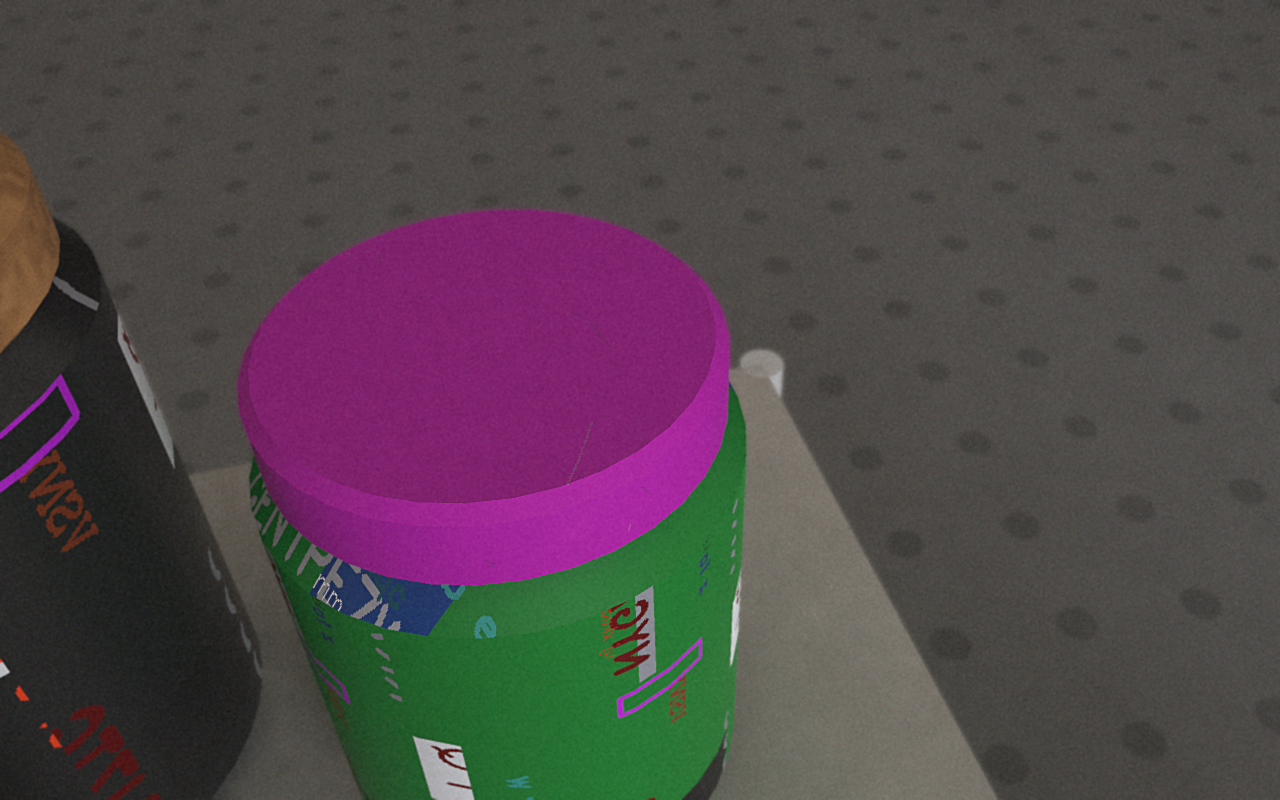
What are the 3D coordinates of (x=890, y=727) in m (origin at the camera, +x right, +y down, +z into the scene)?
(0.050, 0.065, 0.222)

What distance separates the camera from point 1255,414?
602 millimetres

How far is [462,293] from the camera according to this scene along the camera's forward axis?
0.540 feet

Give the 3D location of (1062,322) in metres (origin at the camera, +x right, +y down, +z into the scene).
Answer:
(0.253, -0.046, 0.666)

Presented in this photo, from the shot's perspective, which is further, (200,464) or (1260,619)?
(200,464)

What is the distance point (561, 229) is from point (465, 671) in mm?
70

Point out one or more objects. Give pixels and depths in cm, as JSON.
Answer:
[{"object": "jar", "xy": [507, 507], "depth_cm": 13.3}]

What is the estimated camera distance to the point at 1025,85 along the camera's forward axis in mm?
895

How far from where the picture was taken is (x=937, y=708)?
224 mm

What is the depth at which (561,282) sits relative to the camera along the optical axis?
16.6cm

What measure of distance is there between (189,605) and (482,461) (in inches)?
3.28

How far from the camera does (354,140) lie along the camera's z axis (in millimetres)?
860

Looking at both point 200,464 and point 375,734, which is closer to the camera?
point 375,734

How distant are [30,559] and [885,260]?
0.625 m

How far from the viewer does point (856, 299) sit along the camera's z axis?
689 millimetres

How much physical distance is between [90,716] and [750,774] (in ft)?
0.384

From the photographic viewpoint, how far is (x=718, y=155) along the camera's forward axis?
2.710ft
